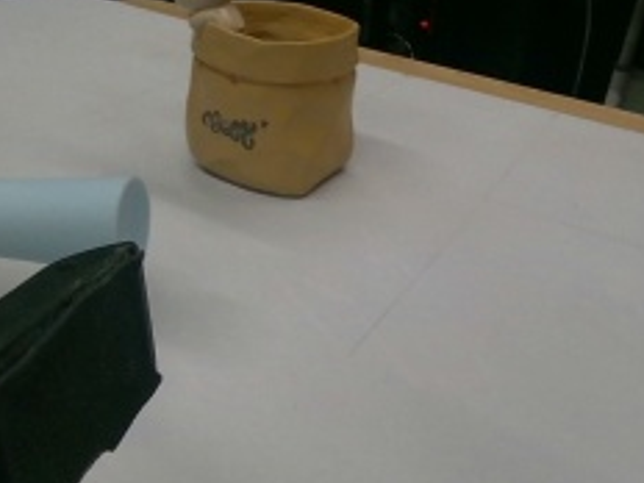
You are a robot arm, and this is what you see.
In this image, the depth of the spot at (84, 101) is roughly 39.9cm.
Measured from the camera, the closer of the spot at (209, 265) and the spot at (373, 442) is the spot at (373, 442).
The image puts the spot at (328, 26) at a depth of 30.3cm.
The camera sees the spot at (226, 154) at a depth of 29.8cm.
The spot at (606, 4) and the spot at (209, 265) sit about 155.4cm from each other.
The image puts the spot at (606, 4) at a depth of 145.7cm.
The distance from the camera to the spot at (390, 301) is 23.5cm.
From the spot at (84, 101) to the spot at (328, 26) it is 18.0cm.
